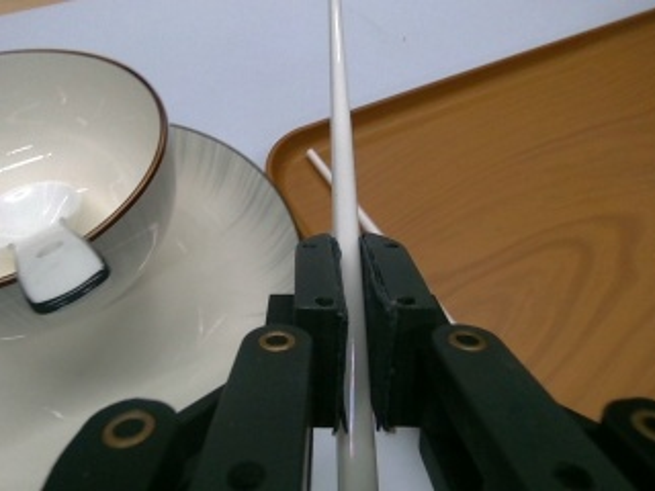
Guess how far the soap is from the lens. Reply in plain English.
I'd need a view that shows the soap, and this one doesn't.
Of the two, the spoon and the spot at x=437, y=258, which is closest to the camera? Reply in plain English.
Of the spoon and the spot at x=437, y=258, the one in front from the camera's view is the spoon.
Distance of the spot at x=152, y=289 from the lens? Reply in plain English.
The depth of the spot at x=152, y=289 is 18.1 cm.
